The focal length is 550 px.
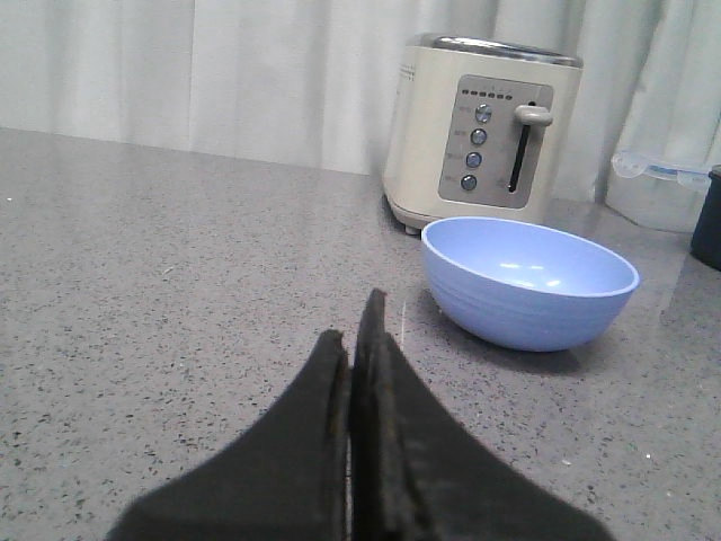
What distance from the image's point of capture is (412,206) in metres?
0.52

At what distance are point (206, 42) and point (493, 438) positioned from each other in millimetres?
624

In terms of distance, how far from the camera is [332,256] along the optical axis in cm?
45.8

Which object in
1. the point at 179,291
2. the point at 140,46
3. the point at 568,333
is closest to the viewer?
the point at 568,333

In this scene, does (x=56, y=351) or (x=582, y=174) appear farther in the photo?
(x=582, y=174)

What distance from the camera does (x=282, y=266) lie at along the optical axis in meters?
0.42

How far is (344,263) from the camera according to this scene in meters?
0.45

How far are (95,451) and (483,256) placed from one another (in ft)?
0.93

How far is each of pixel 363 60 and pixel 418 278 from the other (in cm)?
39.2

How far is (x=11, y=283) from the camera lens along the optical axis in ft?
1.13

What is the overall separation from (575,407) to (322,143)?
542 mm

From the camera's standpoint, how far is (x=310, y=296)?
379 mm

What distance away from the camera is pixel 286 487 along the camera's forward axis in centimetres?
6.2

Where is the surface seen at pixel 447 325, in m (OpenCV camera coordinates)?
(0.057, 0.053, 0.366)

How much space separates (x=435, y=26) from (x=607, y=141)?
0.28m

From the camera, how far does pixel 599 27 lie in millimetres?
695

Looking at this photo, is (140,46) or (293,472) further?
(140,46)

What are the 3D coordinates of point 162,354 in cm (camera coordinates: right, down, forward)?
(-10.5, 5.7, 29.3)

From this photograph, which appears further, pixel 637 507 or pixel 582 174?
pixel 582 174

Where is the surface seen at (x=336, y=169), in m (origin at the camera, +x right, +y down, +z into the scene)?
(-0.035, -0.106, 0.771)

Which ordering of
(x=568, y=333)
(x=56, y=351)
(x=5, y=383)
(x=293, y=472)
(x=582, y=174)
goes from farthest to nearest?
(x=582, y=174)
(x=568, y=333)
(x=56, y=351)
(x=5, y=383)
(x=293, y=472)

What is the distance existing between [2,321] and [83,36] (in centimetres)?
53.3

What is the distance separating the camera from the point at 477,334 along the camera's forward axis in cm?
33.4
